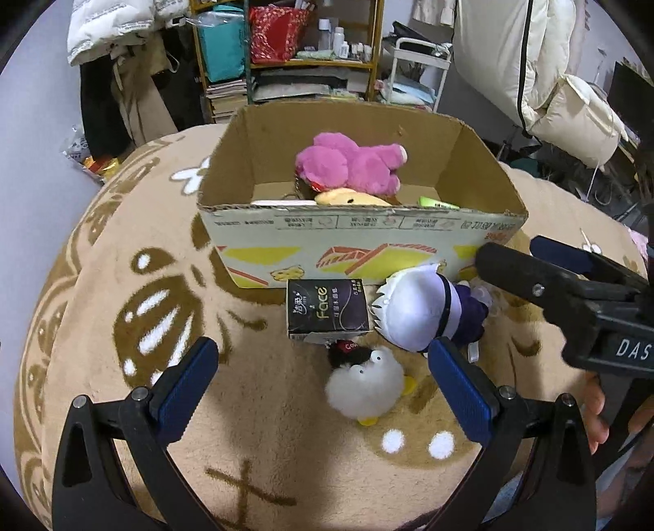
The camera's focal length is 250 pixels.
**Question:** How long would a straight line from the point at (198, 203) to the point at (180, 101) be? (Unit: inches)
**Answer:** about 44 in

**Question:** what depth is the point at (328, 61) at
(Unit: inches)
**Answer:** about 28 in

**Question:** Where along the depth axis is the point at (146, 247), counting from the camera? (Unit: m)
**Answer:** about 0.24 m

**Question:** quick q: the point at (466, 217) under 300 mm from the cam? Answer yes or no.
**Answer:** yes

